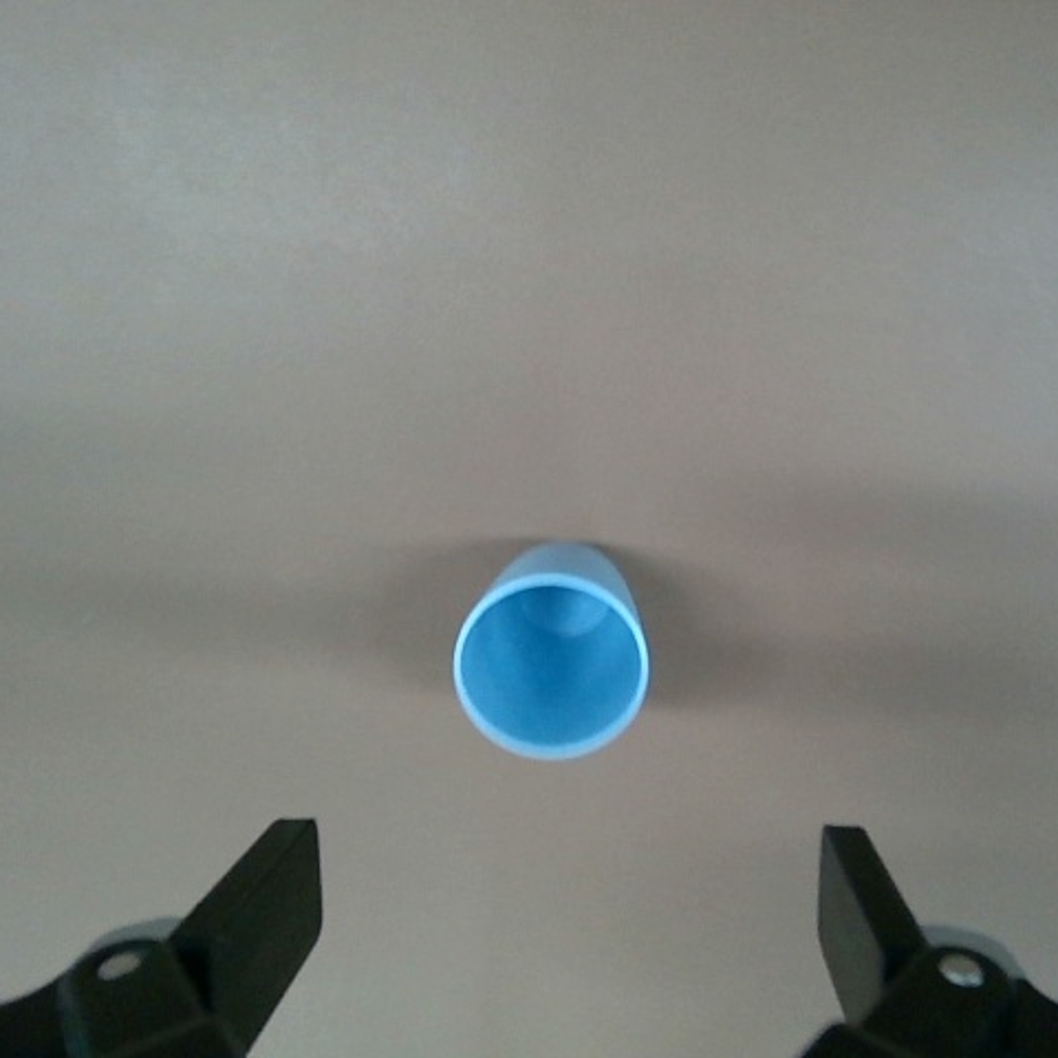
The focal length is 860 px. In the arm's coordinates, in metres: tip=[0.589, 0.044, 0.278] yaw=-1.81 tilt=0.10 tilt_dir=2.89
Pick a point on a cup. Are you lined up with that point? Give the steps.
Cup: pixel (552, 649)
Going straight down, the gripper lands at: (602, 586)
Offset right in the picture ~ -0.029 m
Offset up in the picture ~ -0.058 m
Picture right, in the arm's axes = (cos(yaw), sin(yaw)) = (cos(-1.81), sin(-1.81)) = (-0.237, -0.972)
Picture up, in the arm's axes = (-sin(yaw), cos(yaw)) = (0.972, -0.237)
Move = offset right * picture right + offset up * picture up = -0.029 * (-0.237, -0.972) + (-0.058) * (0.972, -0.237) = (-0.050, 0.042) m
Goal = tip + move = (0.589, 0.044) + (-0.050, 0.042) = (0.539, 0.086) m
Distance to move = sqrt((-0.050)**2 + 0.042**2) = 0.065 m
Lined up (within 0.02 m)? 0.065 >= 0.02, so no
